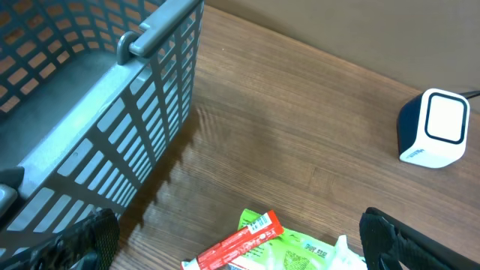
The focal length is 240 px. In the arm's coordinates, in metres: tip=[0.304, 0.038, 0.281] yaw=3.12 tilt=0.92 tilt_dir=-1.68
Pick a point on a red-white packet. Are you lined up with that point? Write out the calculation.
Red-white packet: at (264, 229)
Spot straight below the gripper: (214, 246)
Error right in the image ≈ 0.067 m
Error up in the image ≈ 0.021 m
Image right, in the arm's axes = (cos(yaw), sin(yaw)) = (cos(3.12), sin(3.12)) = (-1.000, 0.022)
Image up, in the arm's axes = (-sin(yaw), cos(yaw)) = (-0.022, -1.000)
Move = error right * image right + error up * image up = 0.067 * (-1.000, 0.022) + 0.021 * (-0.022, -1.000) = (-0.067, -0.020) m
Target = tip + move = (0.304, 0.038) + (-0.067, -0.020) = (0.237, 0.018) m
Distance to move = sqrt((-0.067)^2 + (-0.020)^2) = 0.070 m
Lined up (within 0.02 m)? 0.070 >= 0.02, so no
